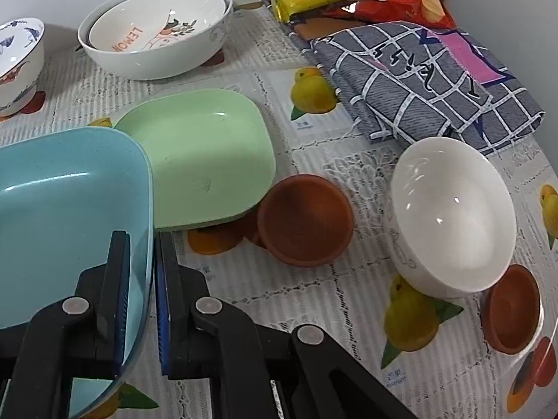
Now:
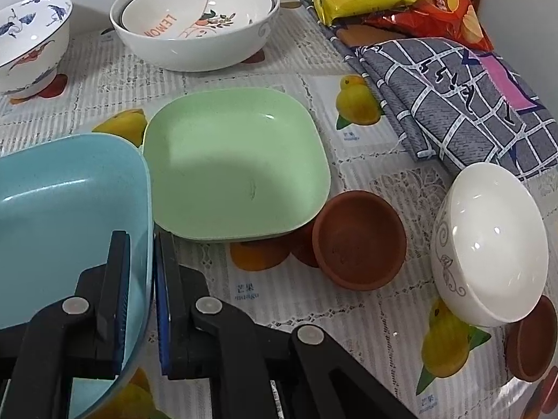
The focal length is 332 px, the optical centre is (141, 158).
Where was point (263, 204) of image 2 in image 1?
[218, 194]
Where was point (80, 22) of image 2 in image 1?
[56, 41]
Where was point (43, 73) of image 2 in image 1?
[22, 92]
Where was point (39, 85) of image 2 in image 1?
[20, 103]
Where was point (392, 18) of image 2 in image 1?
[351, 8]
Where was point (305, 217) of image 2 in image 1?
[253, 202]
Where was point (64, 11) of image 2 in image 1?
[38, 33]
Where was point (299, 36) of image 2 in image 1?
[258, 36]
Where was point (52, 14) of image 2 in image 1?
[28, 36]
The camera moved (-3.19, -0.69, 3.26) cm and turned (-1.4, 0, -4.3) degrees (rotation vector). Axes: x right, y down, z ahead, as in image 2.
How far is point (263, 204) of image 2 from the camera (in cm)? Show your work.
Match in image 1: (218, 194)
Lens distortion: too large to triangulate
Estimated depth ≈ 24.3 cm
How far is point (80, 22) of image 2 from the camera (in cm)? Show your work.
Match in image 1: (56, 41)
Lens distortion: too large to triangulate
Estimated depth ≈ 46.8 cm
